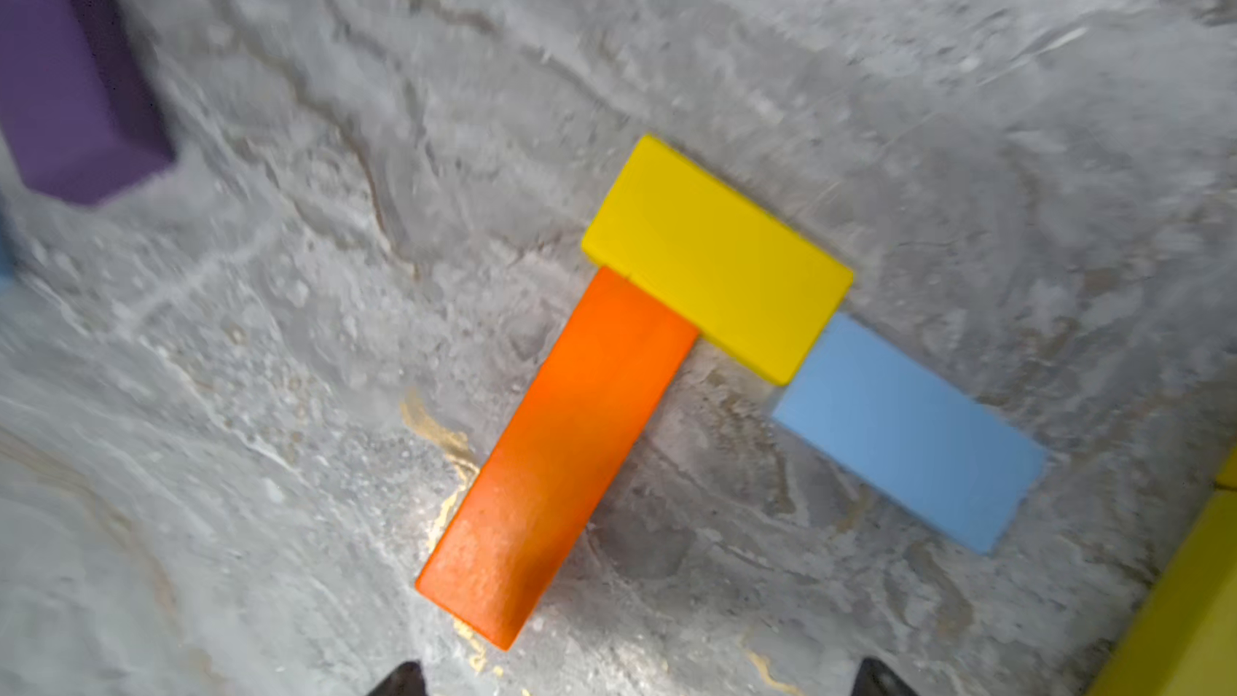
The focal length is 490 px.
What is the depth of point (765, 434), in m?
0.135
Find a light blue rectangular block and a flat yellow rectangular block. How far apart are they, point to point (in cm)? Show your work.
Light blue rectangular block: at (909, 431), depth ≈ 11.7 cm
Flat yellow rectangular block: at (716, 256), depth ≈ 11.8 cm
Gap across the image ≈ 6.1 cm
Depth gap = 11.8 - 11.7 = 0.1 cm
Total distance = √(gap across the image² + depth gap²) = √(6.1² + 0.1²) = 6.1 cm
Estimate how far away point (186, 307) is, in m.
0.137
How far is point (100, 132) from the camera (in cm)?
12.3
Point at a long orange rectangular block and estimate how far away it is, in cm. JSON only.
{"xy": [565, 452], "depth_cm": 12.1}
